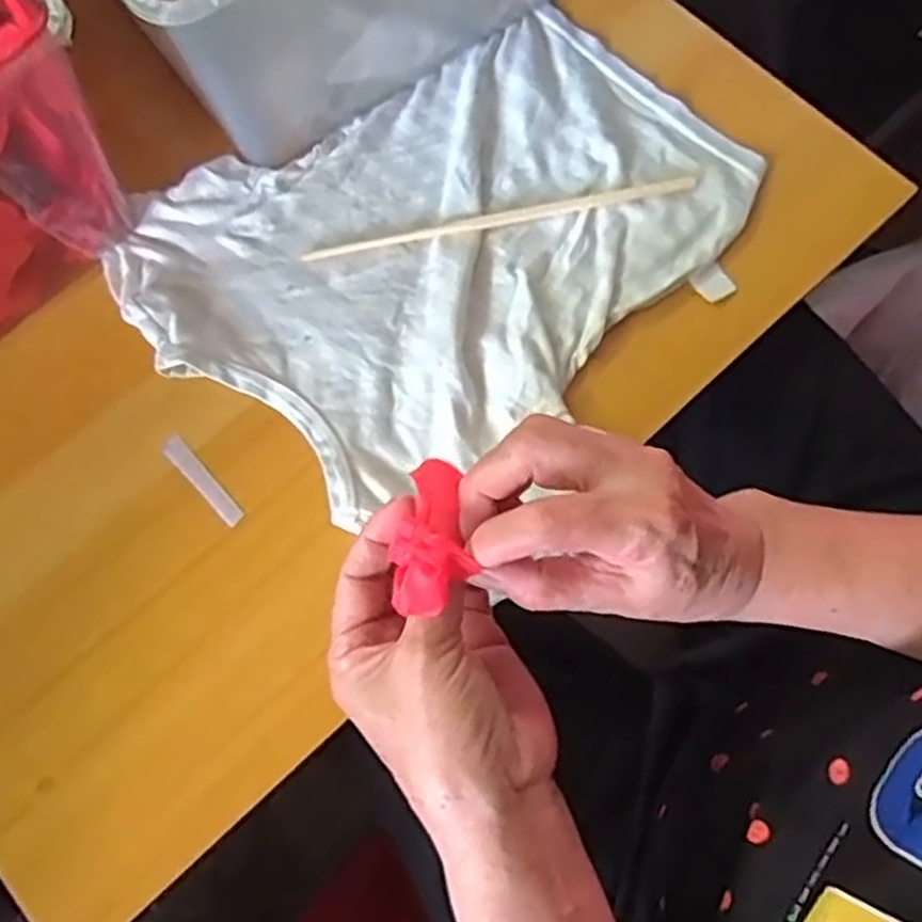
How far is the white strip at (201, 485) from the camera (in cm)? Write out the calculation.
Endpoints: (167, 438), (239, 523)
Physical span: about 5.8 cm
Span in pixels = sqrt((239 - 167)^2 + (523 - 438)^2) = 111 px
Focal length: about 830 px
Distance from the camera = focal length * physical span / span in pixels = 830 * 5.8 / 111 = 43.4 cm
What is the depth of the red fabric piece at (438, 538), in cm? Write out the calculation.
Endpoints: (427, 458), (437, 615)
Physical span: about 6.1 cm
Span in pixels = sqrt((437 - 427)^2 + (615 - 458)^2) = 157 px
Distance from the camera = focal length * physical span / span in pixels = 830 * 6.1 / 157 = 32.2 cm
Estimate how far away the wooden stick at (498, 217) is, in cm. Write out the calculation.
Endpoints: (301, 257), (695, 182)
Physical span: about 22.9 cm
Span in pixels = sqrt((695 - 301)^2 + (257 - 182)^2) = 401 px
Distance from the camera = focal length * physical span / span in pixels = 830 * 22.9 / 401 = 47.4 cm
